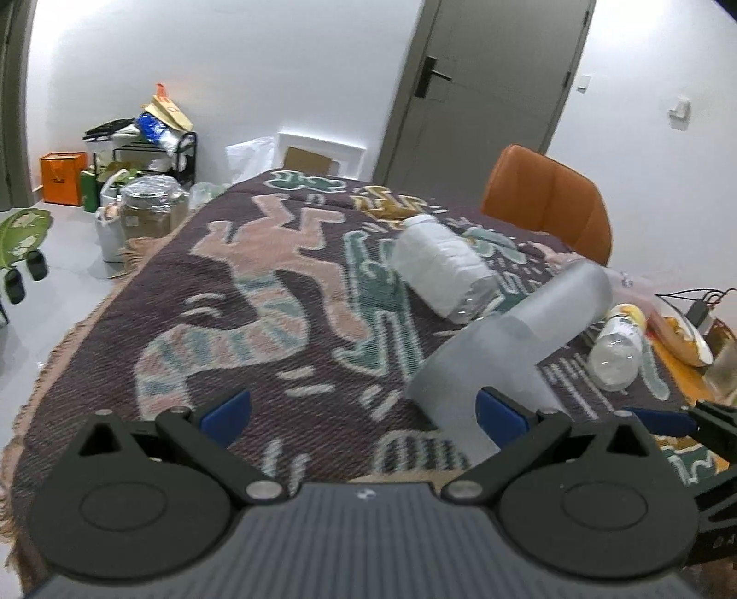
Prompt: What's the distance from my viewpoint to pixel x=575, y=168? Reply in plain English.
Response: Somewhere near 133.1 centimetres.

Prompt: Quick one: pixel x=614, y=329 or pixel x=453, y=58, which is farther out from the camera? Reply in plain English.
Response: Pixel x=453, y=58, I'd say.

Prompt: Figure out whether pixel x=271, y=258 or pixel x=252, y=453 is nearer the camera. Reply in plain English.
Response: pixel x=252, y=453

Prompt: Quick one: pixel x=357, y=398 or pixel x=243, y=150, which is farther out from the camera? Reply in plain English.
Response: Looks like pixel x=243, y=150.

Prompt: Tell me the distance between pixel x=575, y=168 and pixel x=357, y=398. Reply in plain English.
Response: Straight line: 167.8 centimetres.

